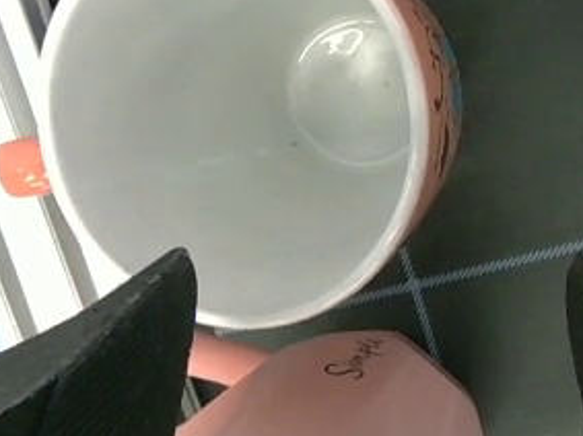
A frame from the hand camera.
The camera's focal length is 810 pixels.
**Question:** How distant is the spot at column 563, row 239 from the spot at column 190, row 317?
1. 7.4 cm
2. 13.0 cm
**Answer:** 2.

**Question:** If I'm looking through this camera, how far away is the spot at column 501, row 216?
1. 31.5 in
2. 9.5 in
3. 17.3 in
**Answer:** 2.

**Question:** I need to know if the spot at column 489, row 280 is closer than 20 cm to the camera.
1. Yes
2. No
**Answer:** 2.

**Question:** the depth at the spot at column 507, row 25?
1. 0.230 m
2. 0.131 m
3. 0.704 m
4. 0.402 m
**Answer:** 1.

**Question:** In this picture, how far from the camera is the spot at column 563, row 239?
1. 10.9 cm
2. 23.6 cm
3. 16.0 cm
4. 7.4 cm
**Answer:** 2.

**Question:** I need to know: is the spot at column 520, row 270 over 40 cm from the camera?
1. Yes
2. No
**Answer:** 2.

